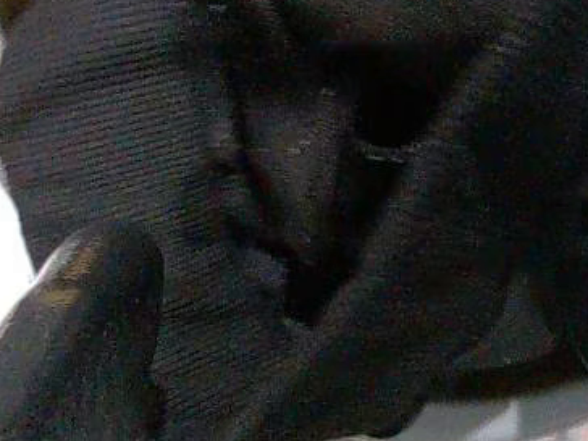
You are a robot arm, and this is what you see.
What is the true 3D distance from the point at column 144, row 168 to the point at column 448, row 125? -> 5.3 centimetres
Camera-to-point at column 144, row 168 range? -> 11.0 centimetres
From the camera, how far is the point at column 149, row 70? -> 10.8 centimetres
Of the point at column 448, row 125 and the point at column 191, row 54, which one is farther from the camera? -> The point at column 191, row 54
